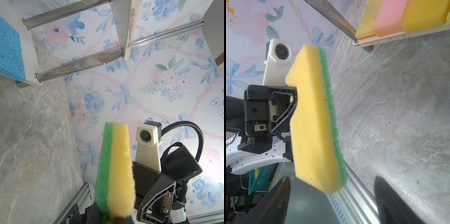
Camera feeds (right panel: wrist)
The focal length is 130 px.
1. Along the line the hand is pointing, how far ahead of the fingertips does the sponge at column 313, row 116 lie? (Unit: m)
0.036 m
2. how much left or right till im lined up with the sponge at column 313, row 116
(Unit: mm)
Left 15 mm
